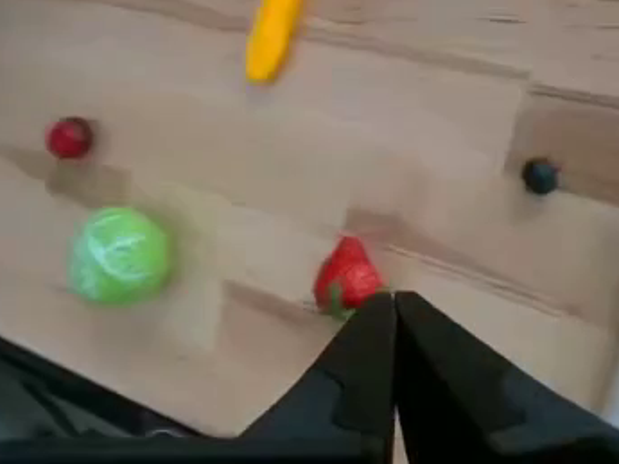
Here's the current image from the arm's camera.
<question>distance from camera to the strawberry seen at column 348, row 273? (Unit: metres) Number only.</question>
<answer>0.249</answer>
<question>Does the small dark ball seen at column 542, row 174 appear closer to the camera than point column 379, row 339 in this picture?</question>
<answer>no</answer>
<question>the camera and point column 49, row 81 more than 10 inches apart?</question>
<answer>yes</answer>
